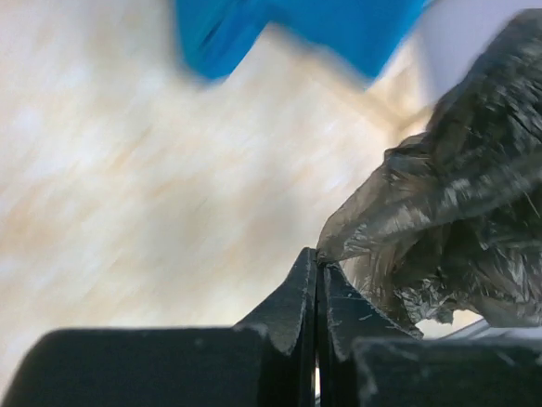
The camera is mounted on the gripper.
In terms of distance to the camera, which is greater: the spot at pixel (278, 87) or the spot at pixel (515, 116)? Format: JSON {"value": "spot at pixel (278, 87)"}
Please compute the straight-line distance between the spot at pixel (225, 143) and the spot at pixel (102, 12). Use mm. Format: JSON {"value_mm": 184}
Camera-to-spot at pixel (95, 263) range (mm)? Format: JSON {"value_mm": 370}
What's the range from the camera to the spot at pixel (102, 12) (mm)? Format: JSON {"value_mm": 443}
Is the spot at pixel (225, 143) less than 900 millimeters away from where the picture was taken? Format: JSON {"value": true}
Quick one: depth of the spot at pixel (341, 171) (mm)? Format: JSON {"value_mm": 606}
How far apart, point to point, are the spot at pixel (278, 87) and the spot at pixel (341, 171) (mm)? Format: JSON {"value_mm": 154}
